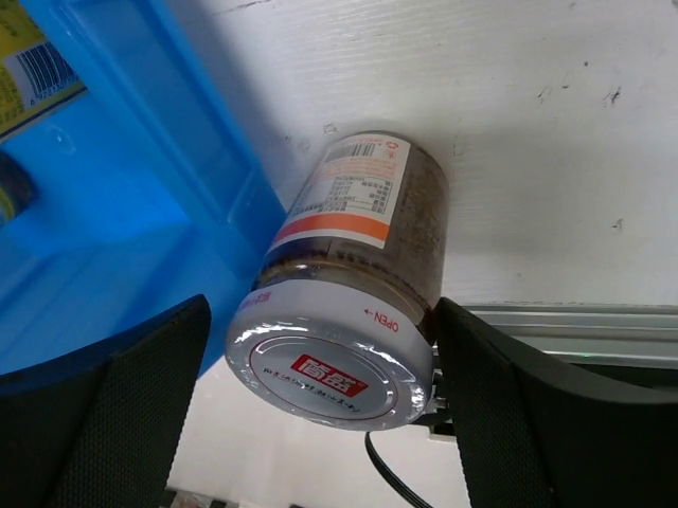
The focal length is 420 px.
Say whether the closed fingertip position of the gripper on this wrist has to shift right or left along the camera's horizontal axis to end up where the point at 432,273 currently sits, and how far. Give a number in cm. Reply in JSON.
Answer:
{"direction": "right", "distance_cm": 3.6}

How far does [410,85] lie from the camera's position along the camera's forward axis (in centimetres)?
14.8

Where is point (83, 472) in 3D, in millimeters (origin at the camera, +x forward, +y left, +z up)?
(76, 48, -40)

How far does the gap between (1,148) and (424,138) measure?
0.732ft

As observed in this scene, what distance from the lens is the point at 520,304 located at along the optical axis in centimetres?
21.3

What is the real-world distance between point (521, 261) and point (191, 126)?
152 mm

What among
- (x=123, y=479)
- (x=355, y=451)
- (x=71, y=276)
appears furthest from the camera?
(x=355, y=451)

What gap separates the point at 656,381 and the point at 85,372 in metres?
0.262

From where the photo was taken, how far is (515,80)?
0.139 m

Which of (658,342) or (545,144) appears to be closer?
(545,144)

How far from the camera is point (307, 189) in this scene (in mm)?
148

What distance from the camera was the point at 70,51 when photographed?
0.347 feet

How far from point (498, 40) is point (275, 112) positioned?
8.6 centimetres

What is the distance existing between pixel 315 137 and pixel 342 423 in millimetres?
112

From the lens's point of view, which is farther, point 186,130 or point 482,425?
point 186,130

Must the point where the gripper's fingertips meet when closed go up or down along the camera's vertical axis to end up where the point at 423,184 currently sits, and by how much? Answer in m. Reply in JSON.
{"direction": "up", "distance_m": 0.043}

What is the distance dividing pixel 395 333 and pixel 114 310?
15.2cm

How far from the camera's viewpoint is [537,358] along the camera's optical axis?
0.298 feet

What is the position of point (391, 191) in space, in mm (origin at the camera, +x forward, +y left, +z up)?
(136, -17, 23)

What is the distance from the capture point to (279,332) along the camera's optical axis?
0.107m

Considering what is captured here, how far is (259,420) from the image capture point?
0.403 m

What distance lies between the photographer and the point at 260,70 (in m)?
0.158

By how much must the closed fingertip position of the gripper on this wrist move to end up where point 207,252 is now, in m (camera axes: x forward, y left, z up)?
(0.049, 0.057, 0.020)

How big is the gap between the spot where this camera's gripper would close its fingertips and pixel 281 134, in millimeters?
77

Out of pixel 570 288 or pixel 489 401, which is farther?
pixel 570 288

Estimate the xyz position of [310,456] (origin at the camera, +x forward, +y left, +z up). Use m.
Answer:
(0.444, 0.031, -0.212)

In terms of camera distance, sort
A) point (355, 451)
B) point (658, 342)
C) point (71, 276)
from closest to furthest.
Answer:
1. point (658, 342)
2. point (71, 276)
3. point (355, 451)
